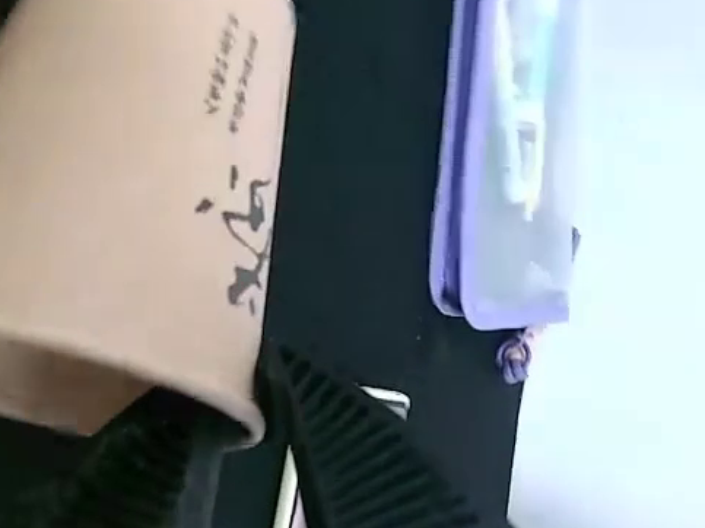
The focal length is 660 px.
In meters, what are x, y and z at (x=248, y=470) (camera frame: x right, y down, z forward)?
(-0.032, 0.064, 0.203)

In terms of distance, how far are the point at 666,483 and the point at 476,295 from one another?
0.182 meters

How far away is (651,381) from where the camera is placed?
1.327 feet

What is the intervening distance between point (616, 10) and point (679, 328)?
8.28 inches

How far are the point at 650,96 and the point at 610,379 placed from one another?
178mm

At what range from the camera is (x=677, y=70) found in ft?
1.403

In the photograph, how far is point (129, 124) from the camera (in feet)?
0.334

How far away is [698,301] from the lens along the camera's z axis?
401 mm

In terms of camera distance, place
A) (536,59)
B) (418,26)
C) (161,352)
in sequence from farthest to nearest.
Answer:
1. (536,59)
2. (418,26)
3. (161,352)

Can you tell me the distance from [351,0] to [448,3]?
0.250ft

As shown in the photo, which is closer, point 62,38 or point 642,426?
point 62,38

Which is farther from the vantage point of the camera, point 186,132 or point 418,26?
point 418,26

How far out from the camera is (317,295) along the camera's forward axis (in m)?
0.229

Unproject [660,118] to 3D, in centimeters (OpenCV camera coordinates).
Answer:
(18.9, -9.0, 42.7)

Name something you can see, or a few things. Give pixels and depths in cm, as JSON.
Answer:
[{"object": "brown paper cup", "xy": [94, 194], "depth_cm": 9.4}]

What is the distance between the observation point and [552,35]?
0.378 meters

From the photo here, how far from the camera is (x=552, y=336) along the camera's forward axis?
0.434 meters

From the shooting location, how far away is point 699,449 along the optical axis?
38.6 cm
